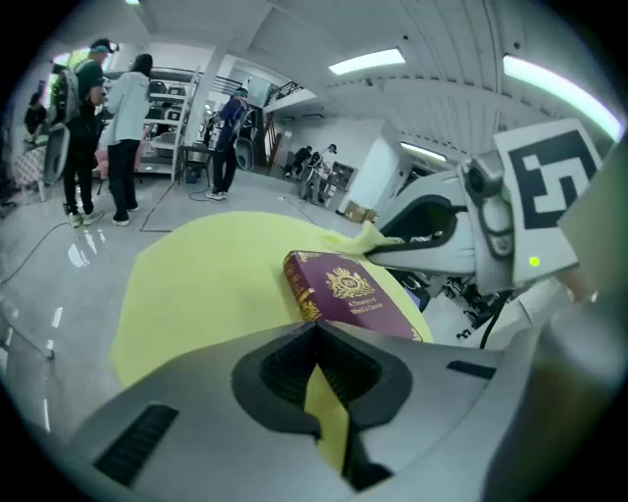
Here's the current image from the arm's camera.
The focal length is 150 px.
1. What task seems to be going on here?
Wiping or handling a book
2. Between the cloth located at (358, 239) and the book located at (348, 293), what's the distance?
0.11 m
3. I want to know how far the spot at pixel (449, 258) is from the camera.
0.09 m
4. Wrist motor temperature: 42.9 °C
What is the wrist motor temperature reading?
42.9 °C
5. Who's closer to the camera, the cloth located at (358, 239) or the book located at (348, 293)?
the cloth
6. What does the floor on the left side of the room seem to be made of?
It looks like smooth, glossy coated concrete or a similar hard material.
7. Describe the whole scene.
A gripper's jaws are in the foreground, in front of a yellow surface with a dark red, gold-decorated book on it. Another gripper with a black and white marker holds a yellow cloth near the book. Behind them is a large bright room with several people standing around, shelves and long ceiling lights.
